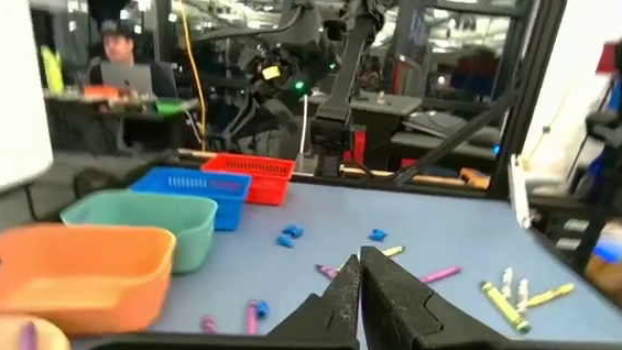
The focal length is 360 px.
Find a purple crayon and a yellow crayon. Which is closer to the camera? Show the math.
Purple crayon: at (322, 269), depth ~ 44.0 cm
Yellow crayon: at (517, 320), depth ~ 37.6 cm
Compare the depths: 37.6 < 44.0
Closer: yellow crayon
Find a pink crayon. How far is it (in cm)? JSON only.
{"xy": [435, 276], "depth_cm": 44.7}
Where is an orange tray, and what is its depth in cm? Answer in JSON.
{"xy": [79, 275], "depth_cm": 37.1}
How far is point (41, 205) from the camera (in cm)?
239.8
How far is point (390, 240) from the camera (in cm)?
54.1
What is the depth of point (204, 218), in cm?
47.0
